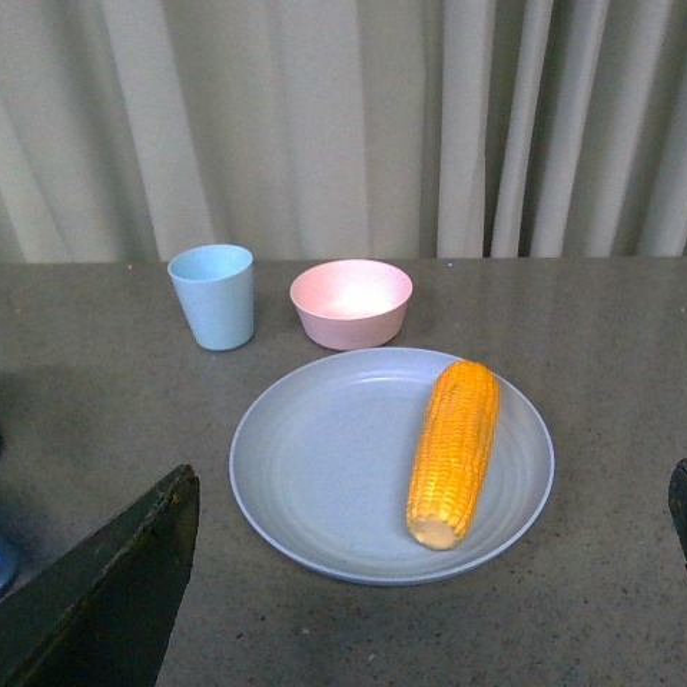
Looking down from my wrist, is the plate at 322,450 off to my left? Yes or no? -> Yes
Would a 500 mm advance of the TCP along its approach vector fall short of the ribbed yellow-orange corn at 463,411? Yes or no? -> No
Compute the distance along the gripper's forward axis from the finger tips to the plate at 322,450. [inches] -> 10.2 in
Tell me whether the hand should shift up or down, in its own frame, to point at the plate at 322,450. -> Down
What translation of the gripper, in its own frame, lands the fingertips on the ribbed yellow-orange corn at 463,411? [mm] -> 45 mm to the right, then 165 mm down, then 246 mm forward
